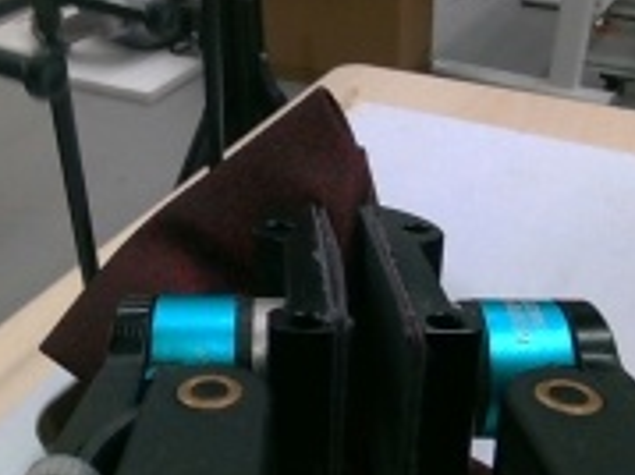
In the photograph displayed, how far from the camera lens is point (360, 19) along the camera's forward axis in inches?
77.32

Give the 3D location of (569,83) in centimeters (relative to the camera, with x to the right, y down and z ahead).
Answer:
(63.9, -39.5, 201.1)

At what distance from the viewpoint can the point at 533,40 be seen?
2429 mm

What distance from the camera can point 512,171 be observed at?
0.517m

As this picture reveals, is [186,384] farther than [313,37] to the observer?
No

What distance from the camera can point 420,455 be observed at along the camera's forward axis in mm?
81

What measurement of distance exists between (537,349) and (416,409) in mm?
14

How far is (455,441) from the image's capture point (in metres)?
0.081

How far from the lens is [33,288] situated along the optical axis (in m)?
1.443

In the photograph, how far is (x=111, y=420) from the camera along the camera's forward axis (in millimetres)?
72

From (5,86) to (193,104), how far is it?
1.981ft

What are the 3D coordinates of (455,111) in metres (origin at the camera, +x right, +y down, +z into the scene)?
(0.111, -0.102, 0.633)

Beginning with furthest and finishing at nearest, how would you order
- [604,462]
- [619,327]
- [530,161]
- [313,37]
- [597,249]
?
[313,37], [530,161], [597,249], [619,327], [604,462]

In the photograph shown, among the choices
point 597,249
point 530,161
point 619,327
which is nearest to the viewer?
point 619,327

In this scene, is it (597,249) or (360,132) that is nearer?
(597,249)

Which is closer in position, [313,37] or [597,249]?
[597,249]

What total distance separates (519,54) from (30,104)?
1436 millimetres

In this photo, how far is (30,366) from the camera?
1.243 feet

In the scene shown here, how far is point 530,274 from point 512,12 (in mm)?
2397

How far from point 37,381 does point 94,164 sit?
5.065 feet

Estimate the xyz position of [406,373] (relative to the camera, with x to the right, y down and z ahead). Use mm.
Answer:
(9, 14, 80)

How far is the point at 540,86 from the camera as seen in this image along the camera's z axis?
6.720 ft

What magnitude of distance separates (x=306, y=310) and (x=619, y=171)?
477mm
